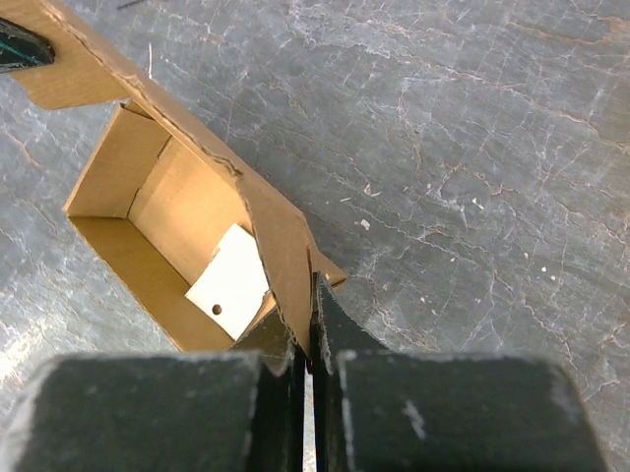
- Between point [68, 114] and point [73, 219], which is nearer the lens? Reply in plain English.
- The nearer one is point [73, 219].
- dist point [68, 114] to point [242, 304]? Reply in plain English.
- That's roughly 25.0 cm.
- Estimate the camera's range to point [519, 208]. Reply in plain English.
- Close to 25.1 cm.
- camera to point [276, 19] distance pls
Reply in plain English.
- Around 31.7 cm.
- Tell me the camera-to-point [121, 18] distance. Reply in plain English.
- The depth is 35.5 cm.
